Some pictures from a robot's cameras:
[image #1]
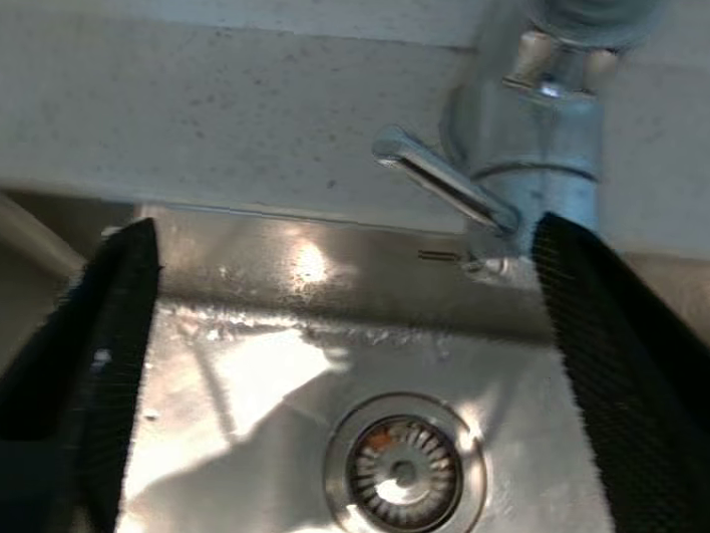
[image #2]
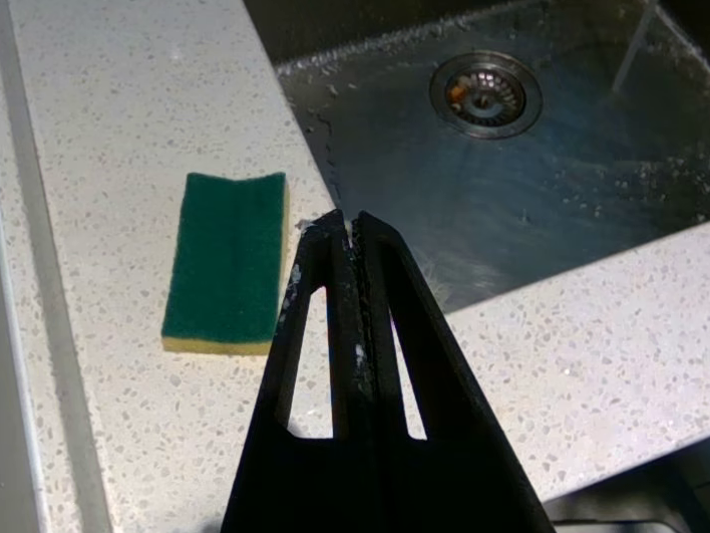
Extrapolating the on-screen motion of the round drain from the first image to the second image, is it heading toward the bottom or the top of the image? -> the top
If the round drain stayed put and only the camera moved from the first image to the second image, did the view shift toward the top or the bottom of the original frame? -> the bottom
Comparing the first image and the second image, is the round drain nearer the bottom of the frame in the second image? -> no
